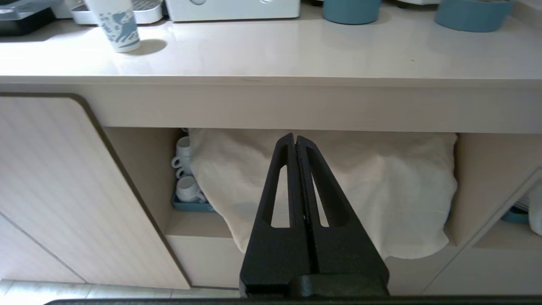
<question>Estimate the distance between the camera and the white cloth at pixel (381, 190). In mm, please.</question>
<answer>707</answer>
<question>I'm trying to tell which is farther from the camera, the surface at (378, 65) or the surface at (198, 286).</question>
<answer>surface at (198, 286)</answer>
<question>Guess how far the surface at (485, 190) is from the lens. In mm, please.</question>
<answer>649</answer>
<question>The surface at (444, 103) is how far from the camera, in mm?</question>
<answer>441</answer>
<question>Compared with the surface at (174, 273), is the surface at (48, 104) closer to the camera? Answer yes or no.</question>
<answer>Yes.</answer>
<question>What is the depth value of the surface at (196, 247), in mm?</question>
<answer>827</answer>
